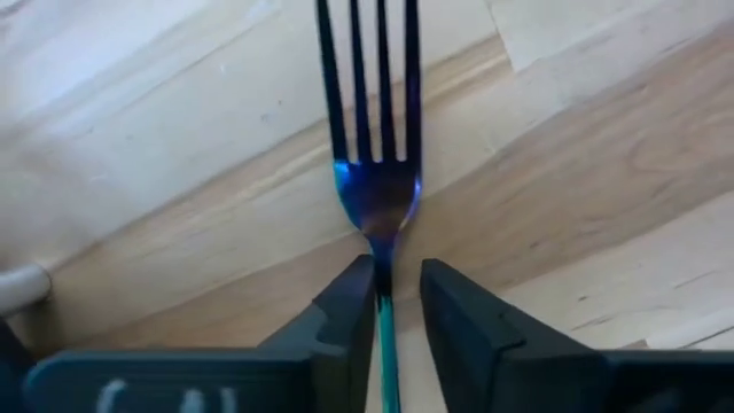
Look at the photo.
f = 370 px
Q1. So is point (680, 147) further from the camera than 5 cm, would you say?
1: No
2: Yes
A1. 2

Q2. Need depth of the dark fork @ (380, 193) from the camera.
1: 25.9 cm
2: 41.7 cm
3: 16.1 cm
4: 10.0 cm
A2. 4

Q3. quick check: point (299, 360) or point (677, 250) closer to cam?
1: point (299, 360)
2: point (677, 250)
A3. 1

